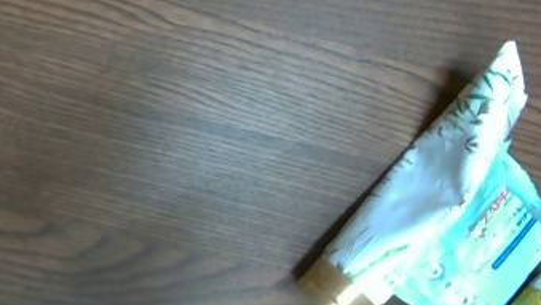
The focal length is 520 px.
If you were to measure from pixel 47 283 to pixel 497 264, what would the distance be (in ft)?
1.00

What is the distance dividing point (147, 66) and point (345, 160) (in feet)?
0.50

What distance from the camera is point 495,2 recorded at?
399mm

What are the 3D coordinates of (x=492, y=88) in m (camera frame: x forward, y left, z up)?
(0.343, -0.136, 0.039)

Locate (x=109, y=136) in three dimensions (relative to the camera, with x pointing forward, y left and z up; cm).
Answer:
(34.0, 10.9, 1.1)

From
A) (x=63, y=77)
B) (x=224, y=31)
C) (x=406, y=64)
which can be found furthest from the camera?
(x=406, y=64)

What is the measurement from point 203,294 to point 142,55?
0.17m

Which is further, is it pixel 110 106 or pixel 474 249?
pixel 474 249

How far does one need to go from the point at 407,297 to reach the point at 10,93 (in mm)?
302

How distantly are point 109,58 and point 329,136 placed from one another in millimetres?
161

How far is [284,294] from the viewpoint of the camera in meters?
0.37

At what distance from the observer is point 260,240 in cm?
36.2

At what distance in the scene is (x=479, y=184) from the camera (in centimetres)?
33.8

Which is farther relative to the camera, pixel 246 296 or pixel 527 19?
pixel 527 19

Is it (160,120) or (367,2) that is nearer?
(160,120)

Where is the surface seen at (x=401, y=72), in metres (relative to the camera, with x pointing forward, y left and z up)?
(0.384, -0.091, 0.056)

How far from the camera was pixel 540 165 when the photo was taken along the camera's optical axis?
40.7 centimetres

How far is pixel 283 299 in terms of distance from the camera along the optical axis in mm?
366

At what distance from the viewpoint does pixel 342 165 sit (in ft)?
1.23

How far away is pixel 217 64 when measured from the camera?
356 mm

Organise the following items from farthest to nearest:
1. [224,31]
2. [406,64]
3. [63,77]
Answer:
[406,64] > [224,31] > [63,77]

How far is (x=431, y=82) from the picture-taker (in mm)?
389

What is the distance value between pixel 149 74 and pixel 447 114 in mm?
203
